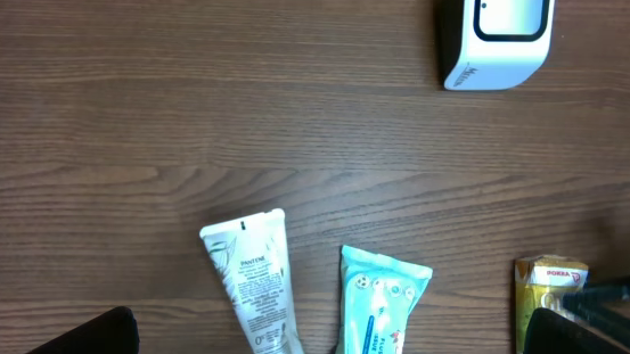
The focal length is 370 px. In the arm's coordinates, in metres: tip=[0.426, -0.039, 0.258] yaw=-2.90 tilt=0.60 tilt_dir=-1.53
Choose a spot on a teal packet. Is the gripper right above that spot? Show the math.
Teal packet: at (385, 281)
Going straight down, the gripper lands at: (286, 270)
Gap right in the image ≈ 0.092 m
Gap up in the image ≈ -0.009 m
Image right, in the arm's axes = (cos(yaw), sin(yaw)) = (cos(-2.90), sin(-2.90)) = (-0.971, -0.239)
Image up, in the arm's axes = (-sin(yaw), cos(yaw)) = (0.239, -0.971)
Move = gap right × image right + gap up × image up = 0.092 × (-0.971, -0.239) + (-0.009) × (0.239, -0.971) = (-0.091, -0.013) m
New position = tip + move = (0.426, -0.039) + (-0.091, -0.013) = (0.335, -0.052) m
Length of the move = √((-0.091)² + (-0.013)²) = 0.092 m
Lined up (within 0.02 m)? 0.092 ≥ 0.02, so no
